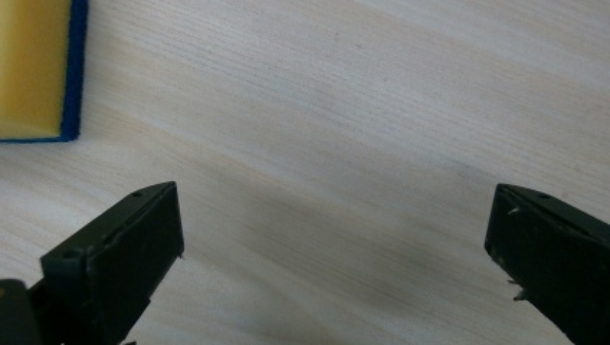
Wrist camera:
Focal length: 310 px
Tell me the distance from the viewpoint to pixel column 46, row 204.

0.124 m.

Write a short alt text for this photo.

Two black gripper fingers over a pale tabletop, with a yellow and dark blue sponge partly visible at the top left.

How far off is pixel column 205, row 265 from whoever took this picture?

0.120 m.

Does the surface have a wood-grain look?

Yes, the pale surface has a wood-grain pattern.

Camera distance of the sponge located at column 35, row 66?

0.112 m.

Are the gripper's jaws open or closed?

Wide open

